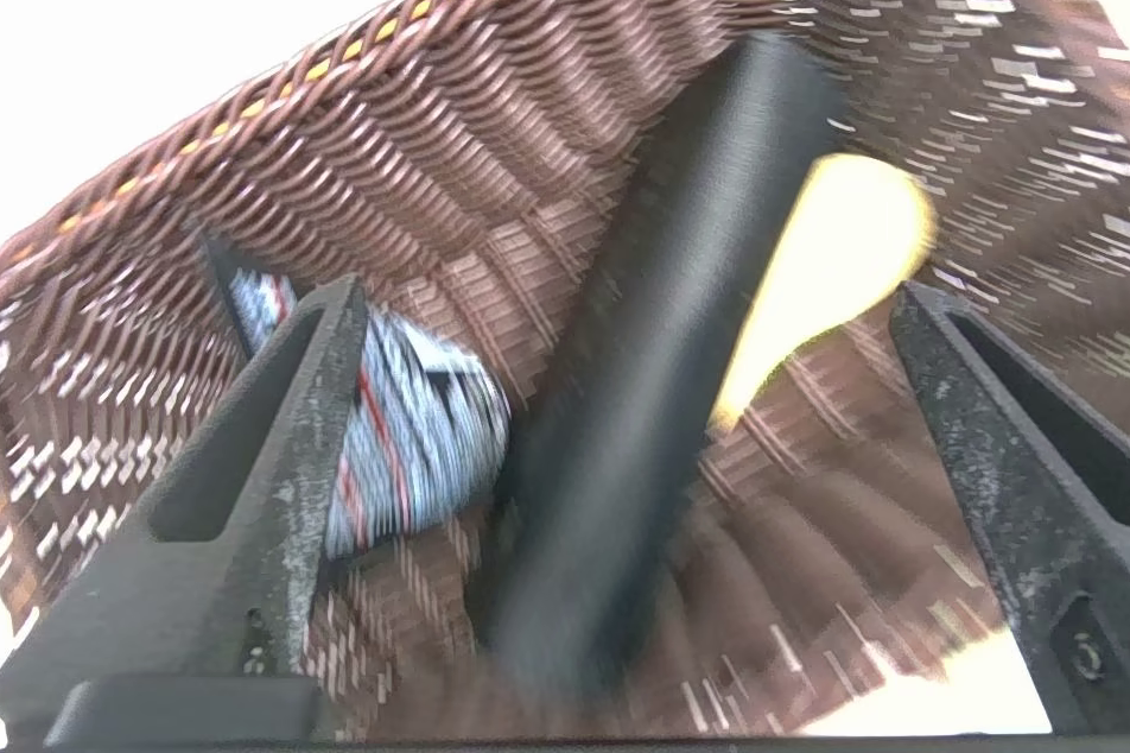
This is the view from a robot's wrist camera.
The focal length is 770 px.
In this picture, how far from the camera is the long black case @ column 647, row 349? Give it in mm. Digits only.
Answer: 202
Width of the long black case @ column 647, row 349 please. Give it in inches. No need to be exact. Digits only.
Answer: 2
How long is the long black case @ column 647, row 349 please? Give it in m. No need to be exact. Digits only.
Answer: 0.18
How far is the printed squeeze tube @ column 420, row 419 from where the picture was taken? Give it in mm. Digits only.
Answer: 191
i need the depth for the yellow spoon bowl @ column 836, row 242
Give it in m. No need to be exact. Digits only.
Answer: 0.23
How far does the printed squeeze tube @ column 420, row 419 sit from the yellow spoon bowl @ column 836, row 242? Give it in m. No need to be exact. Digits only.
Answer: 0.13
